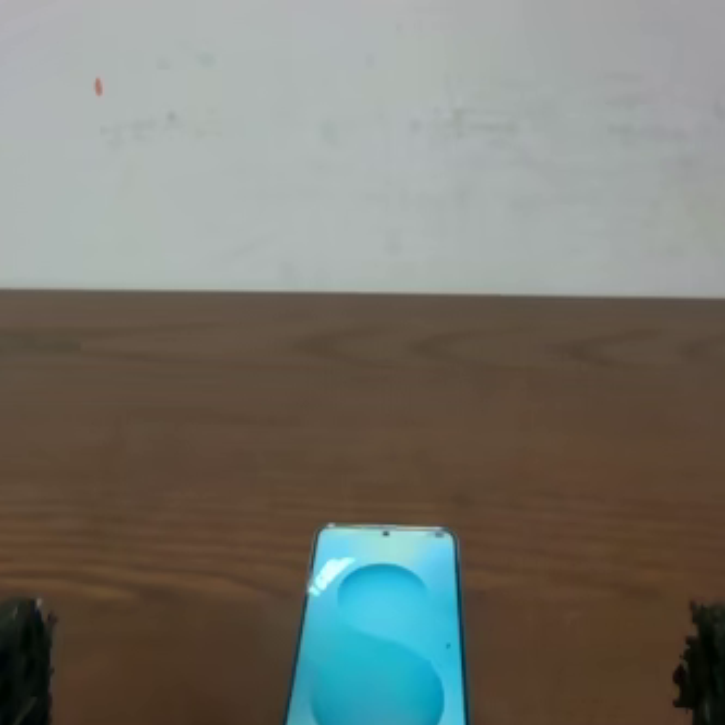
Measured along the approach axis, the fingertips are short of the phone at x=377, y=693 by 122 mm.
